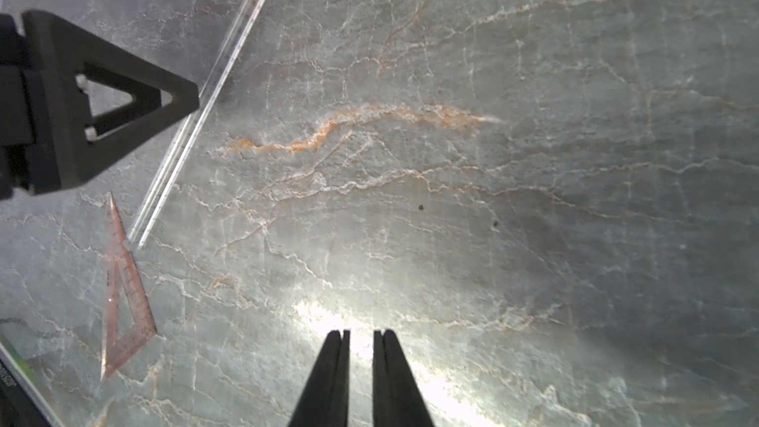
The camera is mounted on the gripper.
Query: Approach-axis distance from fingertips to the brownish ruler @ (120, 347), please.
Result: 4.0 inches or so.
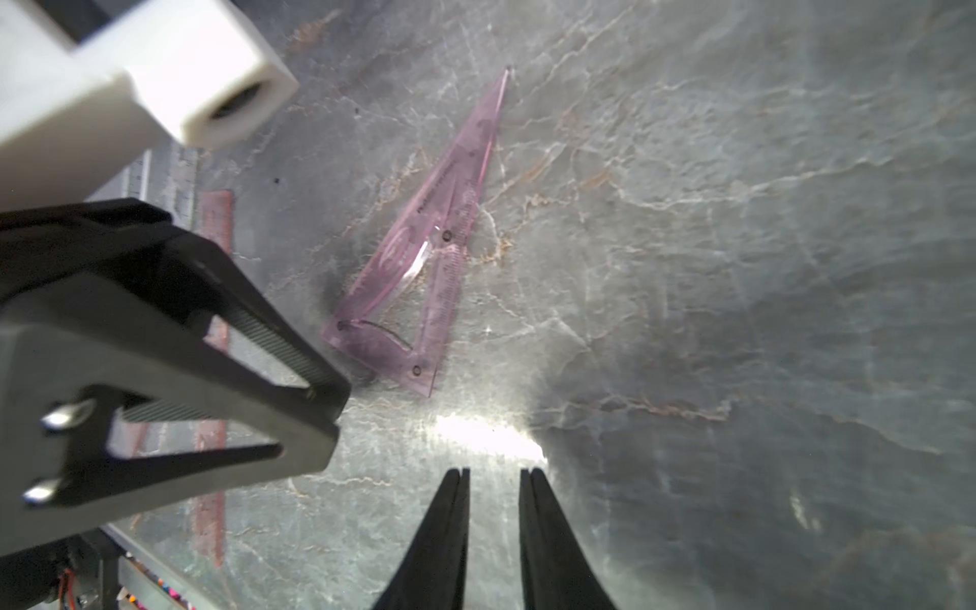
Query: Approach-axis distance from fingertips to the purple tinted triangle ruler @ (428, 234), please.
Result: 2.8 inches or so.
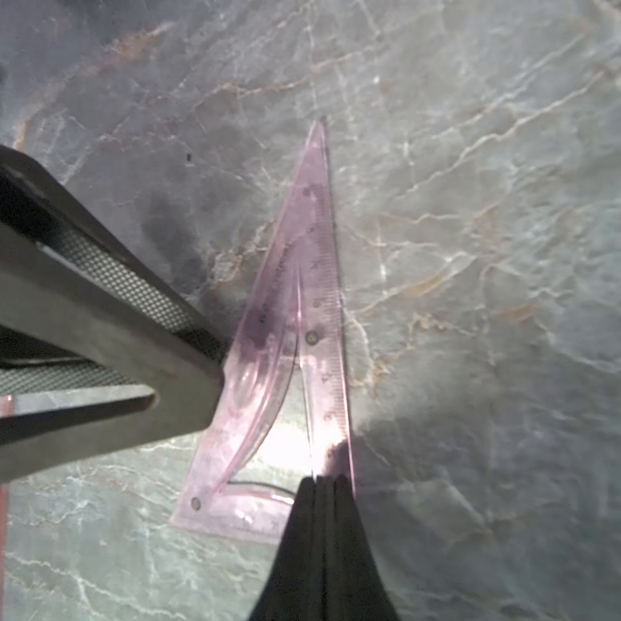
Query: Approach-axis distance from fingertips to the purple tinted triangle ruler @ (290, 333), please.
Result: 1.2 inches or so.
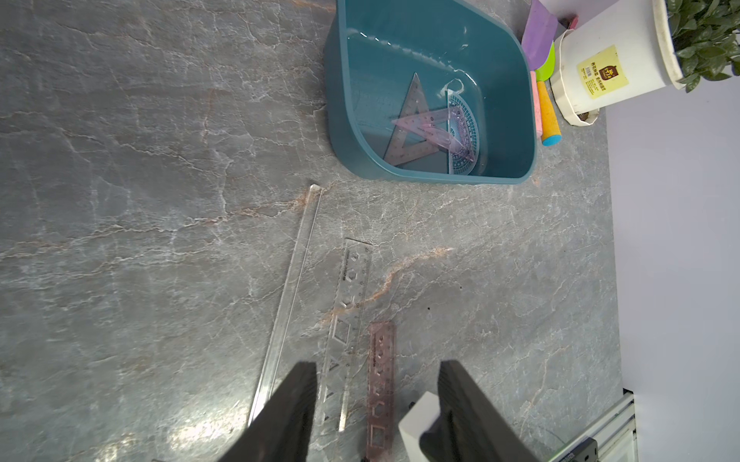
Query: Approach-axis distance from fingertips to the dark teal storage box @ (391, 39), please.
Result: 10.6 inches or so.
